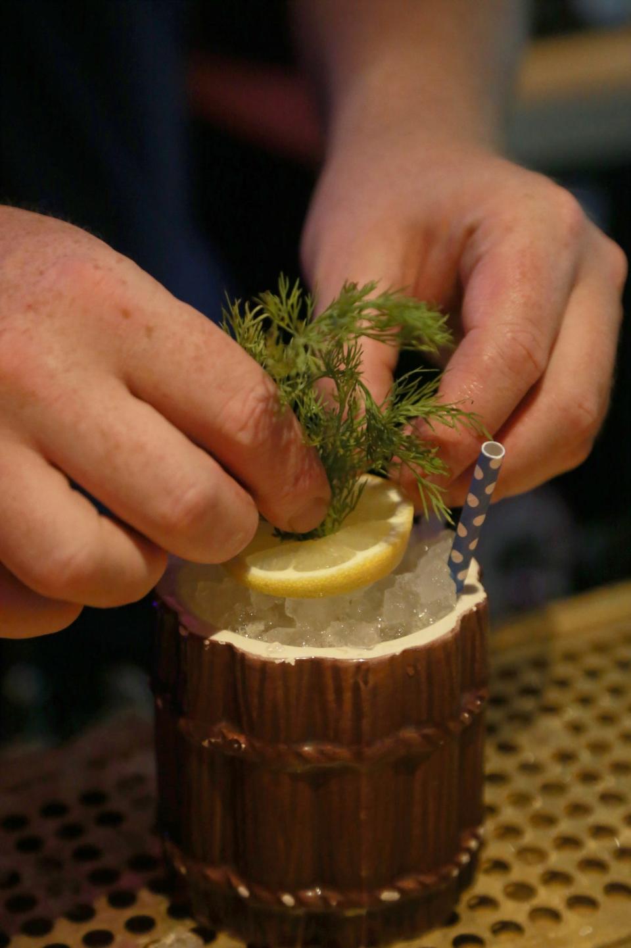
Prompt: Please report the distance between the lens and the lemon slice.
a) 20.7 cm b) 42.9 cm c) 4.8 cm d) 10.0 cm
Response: b

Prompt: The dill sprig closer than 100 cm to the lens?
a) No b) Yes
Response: b

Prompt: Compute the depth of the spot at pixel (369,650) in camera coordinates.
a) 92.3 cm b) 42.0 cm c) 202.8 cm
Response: b

